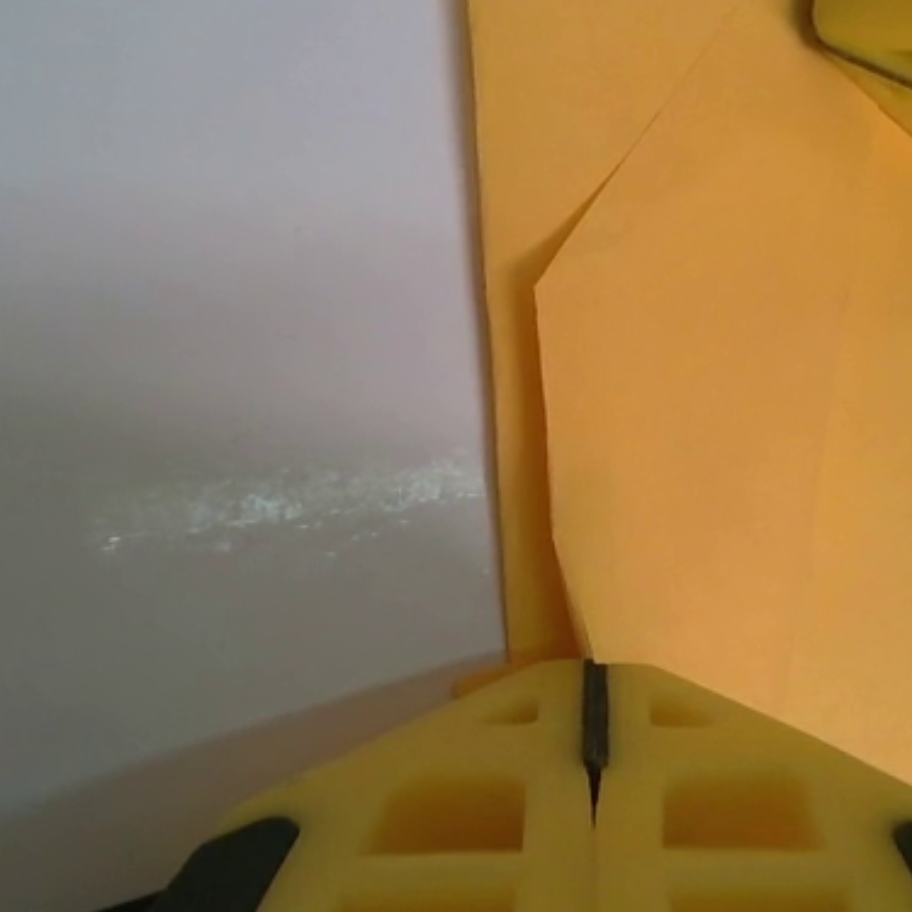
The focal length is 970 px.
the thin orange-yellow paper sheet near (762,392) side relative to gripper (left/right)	Right.
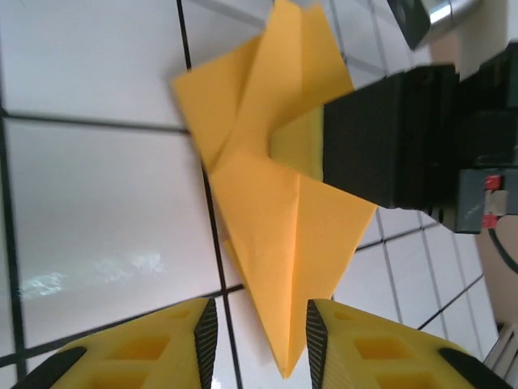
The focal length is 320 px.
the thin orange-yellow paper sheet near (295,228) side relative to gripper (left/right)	Right.
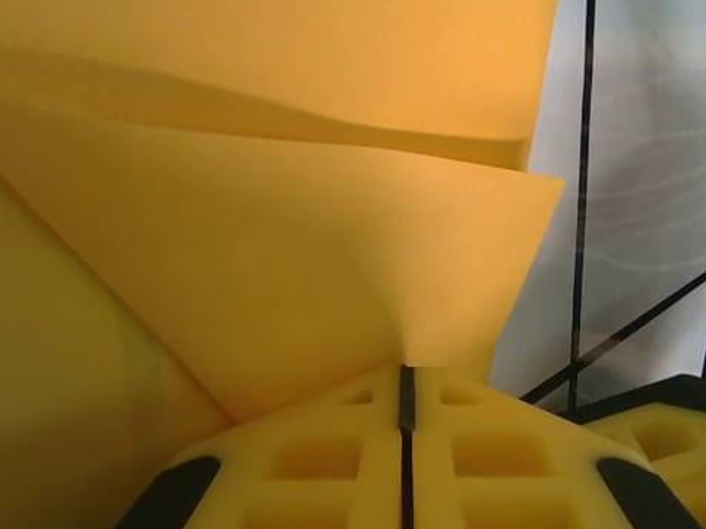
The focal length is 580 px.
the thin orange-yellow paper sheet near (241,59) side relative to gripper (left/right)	Left.
